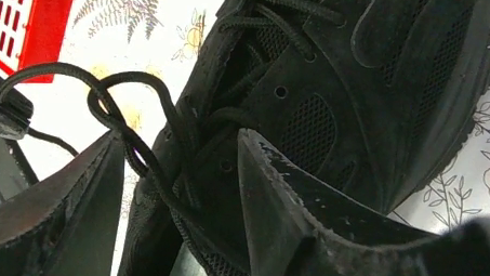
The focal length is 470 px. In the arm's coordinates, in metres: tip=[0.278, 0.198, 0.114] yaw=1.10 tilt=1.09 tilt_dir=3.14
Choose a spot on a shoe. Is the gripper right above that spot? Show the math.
Shoe: pixel (352, 50)
Where the gripper would land: (207, 134)
Gap right in the picture: about 0.040 m
Gap up in the picture: about 0.027 m
Picture right, in the arm's axes = (cos(yaw), sin(yaw)) = (cos(1.10), sin(1.10)) = (0.454, 0.891)
Picture up, in the arm's axes = (-sin(yaw), cos(yaw)) = (-0.891, 0.454)
Move = gap right * picture right + gap up * picture up = 0.040 * (0.454, 0.891) + 0.027 * (-0.891, 0.454) = (-0.006, 0.048) m
Goal = tip + move = (0.278, 0.198) + (-0.006, 0.048) = (0.272, 0.246) m
Length of the move = sqrt((-0.006)^2 + 0.048^2) = 0.048 m
Lined up (within 0.02 m)? 0.048 >= 0.02, so no
